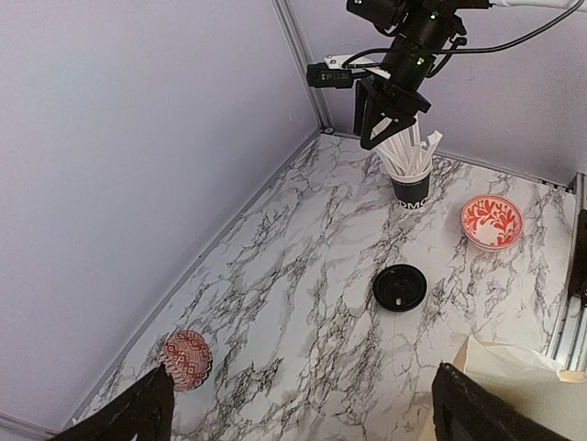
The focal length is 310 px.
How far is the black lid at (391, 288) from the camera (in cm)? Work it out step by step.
True span ≈ 8.9 cm
Endpoints: (372, 288), (426, 288)
Apparent span = 426 - 372 = 54 px
Distance = focal length * true span / apparent span = 310 * 8.9 / 54 = 51.1 cm
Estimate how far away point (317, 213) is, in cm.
67.9
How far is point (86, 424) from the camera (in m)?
0.054
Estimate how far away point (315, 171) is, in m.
0.778
